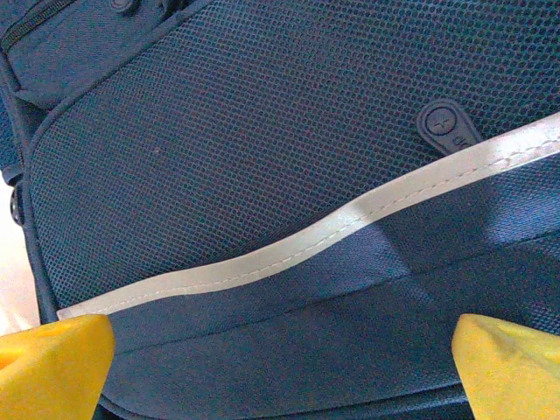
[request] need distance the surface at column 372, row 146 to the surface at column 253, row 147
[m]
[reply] About 0.042 meters.
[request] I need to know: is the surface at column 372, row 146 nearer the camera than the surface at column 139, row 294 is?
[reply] Yes
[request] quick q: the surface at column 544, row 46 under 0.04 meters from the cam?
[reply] No
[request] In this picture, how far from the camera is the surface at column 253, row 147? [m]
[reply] It's about 0.124 meters away.
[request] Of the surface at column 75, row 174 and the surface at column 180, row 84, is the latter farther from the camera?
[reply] No
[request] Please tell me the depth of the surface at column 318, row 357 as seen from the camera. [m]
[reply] 0.115 meters, roughly.
